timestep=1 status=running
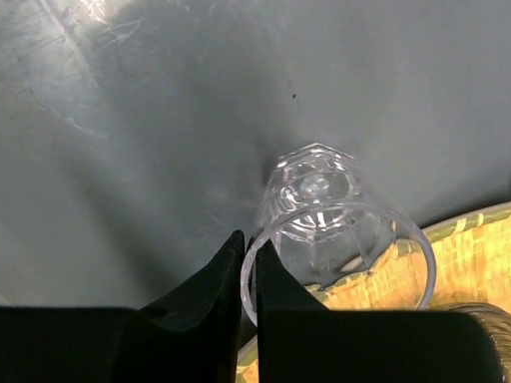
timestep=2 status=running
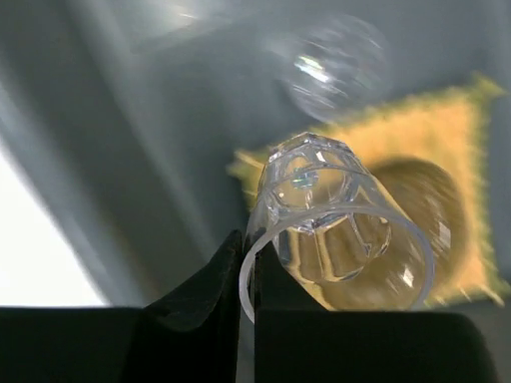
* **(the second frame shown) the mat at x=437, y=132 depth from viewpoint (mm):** 327
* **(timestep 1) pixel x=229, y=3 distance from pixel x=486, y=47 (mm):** 130
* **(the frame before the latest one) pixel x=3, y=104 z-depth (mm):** 149
